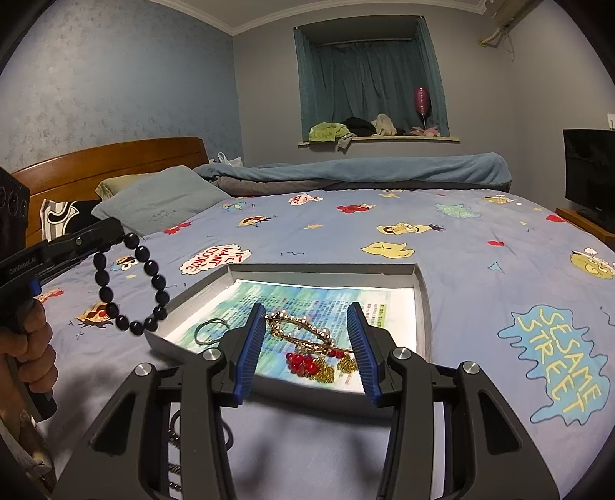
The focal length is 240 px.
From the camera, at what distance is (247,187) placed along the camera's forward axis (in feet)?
4.24

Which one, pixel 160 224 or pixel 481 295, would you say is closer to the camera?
pixel 481 295

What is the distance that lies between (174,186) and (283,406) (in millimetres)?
1229

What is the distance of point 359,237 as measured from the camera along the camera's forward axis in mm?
499

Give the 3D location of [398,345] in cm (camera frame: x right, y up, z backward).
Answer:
(8.7, -8.6, -19.5)

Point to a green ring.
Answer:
(205, 330)

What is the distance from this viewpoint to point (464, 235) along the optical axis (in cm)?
41.7

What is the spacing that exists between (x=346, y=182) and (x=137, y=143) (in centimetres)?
136.8

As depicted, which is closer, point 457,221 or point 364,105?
point 457,221

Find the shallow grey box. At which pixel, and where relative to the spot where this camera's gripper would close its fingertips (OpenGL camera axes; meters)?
(421,292), offset (0.121, -0.005, -0.094)

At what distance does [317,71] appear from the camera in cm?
217.9

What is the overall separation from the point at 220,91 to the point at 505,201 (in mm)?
2534

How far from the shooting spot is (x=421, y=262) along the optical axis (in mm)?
344

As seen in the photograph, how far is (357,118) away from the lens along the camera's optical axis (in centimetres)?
225.8

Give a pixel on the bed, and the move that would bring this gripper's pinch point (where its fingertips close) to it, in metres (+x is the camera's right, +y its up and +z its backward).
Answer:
(462, 277), offset (0.221, 0.002, -0.150)

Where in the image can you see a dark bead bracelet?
(131, 282)

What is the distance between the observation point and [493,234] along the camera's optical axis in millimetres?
395

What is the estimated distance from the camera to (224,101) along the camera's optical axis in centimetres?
201.1

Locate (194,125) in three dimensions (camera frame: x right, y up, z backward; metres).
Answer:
(-0.961, 1.100, -1.688)

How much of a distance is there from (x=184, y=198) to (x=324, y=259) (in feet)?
3.09

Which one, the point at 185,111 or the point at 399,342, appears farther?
the point at 185,111
